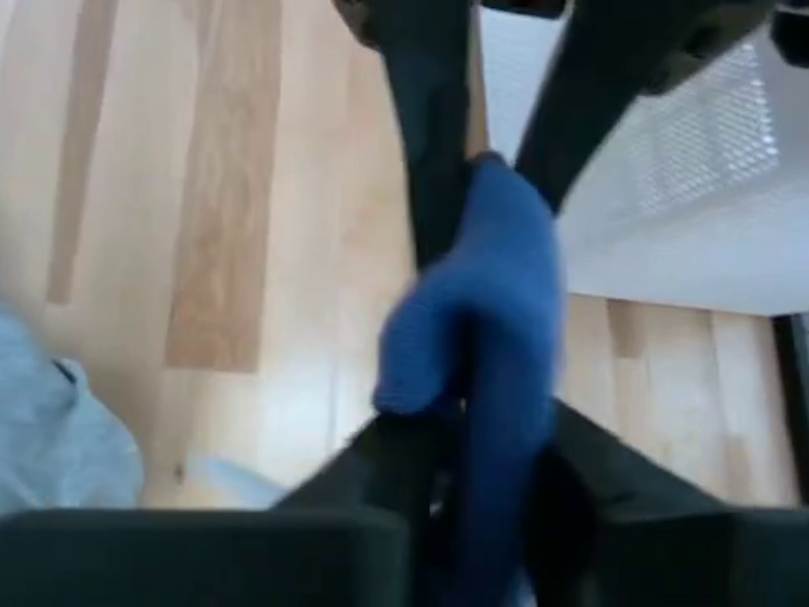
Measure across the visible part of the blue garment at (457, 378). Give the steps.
Real span ≈ 2.5 cm
Opposite edges: (380, 372), (553, 387)
Span in pixels = sqrt((553 - 380)^2 + (387 - 372)^2) = 174 px
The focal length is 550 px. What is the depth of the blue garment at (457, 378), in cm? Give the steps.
Depth = focal length * real span / span in pixels = 550 * 2.5 / 174 = 7.9 cm
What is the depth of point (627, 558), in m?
0.060
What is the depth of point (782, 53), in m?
0.129
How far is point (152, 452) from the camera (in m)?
0.255
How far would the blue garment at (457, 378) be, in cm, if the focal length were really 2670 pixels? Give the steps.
Depth = focal length * real span / span in pixels = 2670 * 2.5 / 174 = 38.4 cm
